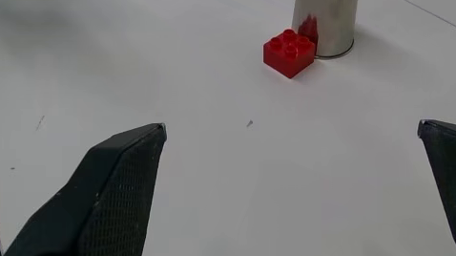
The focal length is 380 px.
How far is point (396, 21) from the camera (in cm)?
34.2
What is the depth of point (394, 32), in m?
0.329
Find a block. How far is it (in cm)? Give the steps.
Location: (289, 53)
Opposite edges: (272, 66), (307, 38)
Apparent size = √((307 - 272)² + (66 - 38)²) = 45 px
Physical size ≈ 3.5 cm
Distance from the camera = focal length × physical size / apparent size = 380 × 3.5 / 45 = 29.6 cm
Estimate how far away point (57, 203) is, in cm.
6.3
